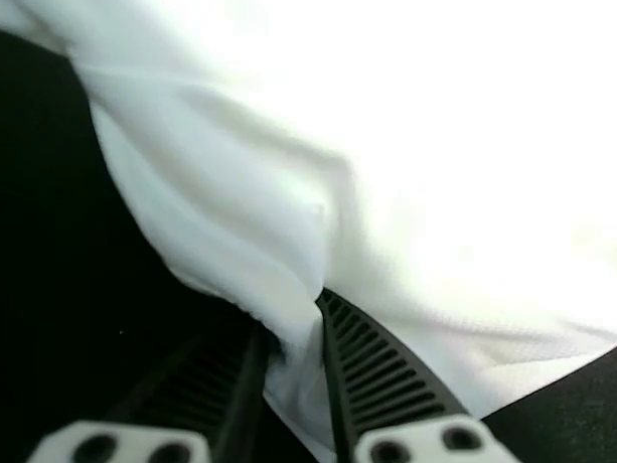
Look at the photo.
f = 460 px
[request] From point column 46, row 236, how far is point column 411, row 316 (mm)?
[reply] ~99 mm
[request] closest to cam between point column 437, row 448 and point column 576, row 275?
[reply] point column 437, row 448
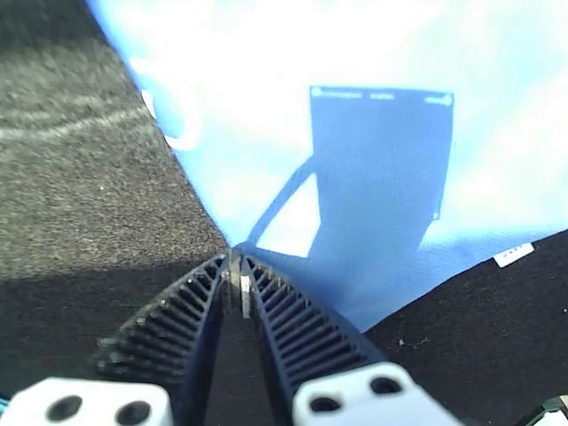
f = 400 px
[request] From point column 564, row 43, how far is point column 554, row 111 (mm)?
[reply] ~21 mm
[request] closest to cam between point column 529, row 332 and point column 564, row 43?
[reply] point column 564, row 43
